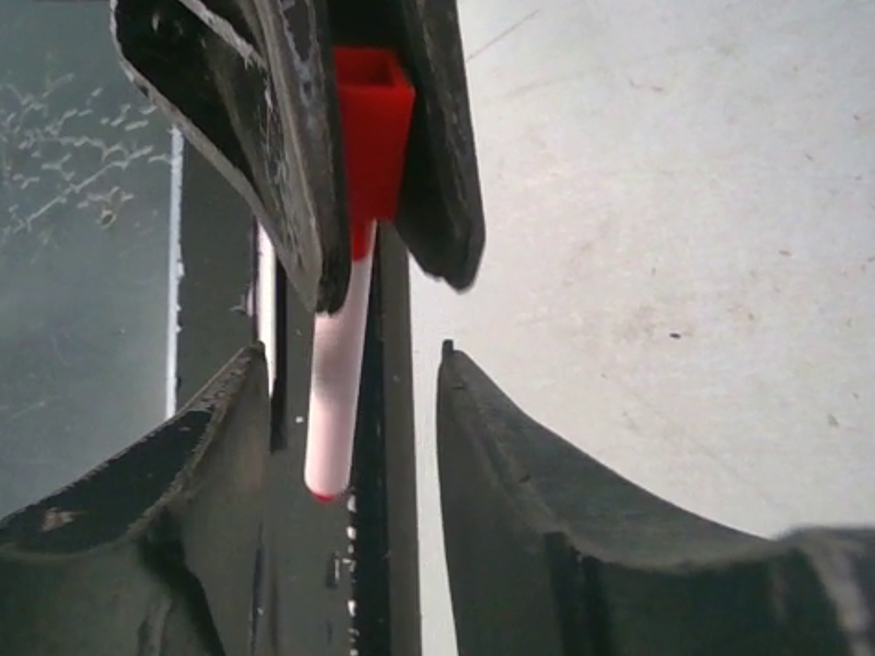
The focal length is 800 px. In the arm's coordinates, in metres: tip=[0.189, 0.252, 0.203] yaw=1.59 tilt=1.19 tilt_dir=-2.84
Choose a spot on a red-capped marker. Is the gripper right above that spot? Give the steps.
Red-capped marker: pixel (373, 82)
Spot straight below the gripper: (641, 404)
Gap right in the image ≈ 0.025 m, ignoring height (the point only appears left of the landing spot because of the viewpoint)
Gap up in the image ≈ 0.038 m
Image right, in the arm's axes = (cos(yaw), sin(yaw)) = (cos(1.59), sin(1.59)) = (-0.019, 1.000)
Image up, in the arm's axes = (-sin(yaw), cos(yaw)) = (-1.000, -0.019)
Move = gap right × image right + gap up × image up = 0.025 × (-0.019, 1.000) + 0.038 × (-1.000, -0.019) = (-0.038, 0.024) m
Goal = tip + move = (0.189, 0.252) + (-0.038, 0.024) = (0.151, 0.276) m
Distance to move = √((-0.038)² + 0.024²) = 0.045 m
Lined up (within 0.02 m)? 0.045 ≥ 0.02, so no
